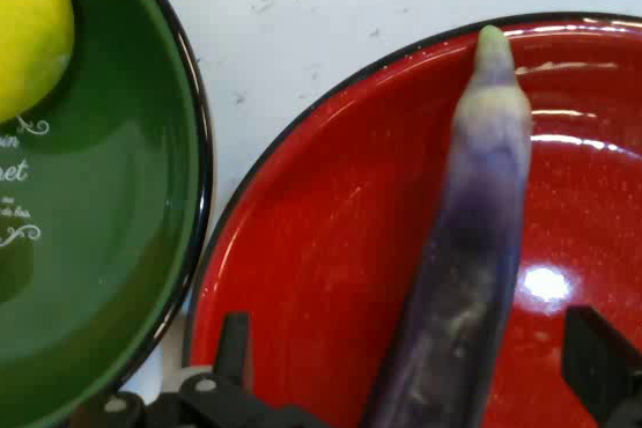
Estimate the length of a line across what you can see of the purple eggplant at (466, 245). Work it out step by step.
Actual size: about 2.9 cm
Opposite edges: (429, 235), (519, 261)
Size in pixels = sqrt((519 - 429)^2 + (261 - 235)^2) = 94 px
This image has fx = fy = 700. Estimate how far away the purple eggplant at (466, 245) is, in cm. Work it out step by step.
Depth = focal length * actual size / size in pixels = 700 * 2.9 / 94 = 21.6 cm
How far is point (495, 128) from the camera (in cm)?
22.1
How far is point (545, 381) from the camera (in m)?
0.259
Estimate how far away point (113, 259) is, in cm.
28.6
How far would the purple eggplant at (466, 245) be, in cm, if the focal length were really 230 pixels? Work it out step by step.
Depth = focal length * actual size / size in pixels = 230 * 2.9 / 94 = 7.1 cm
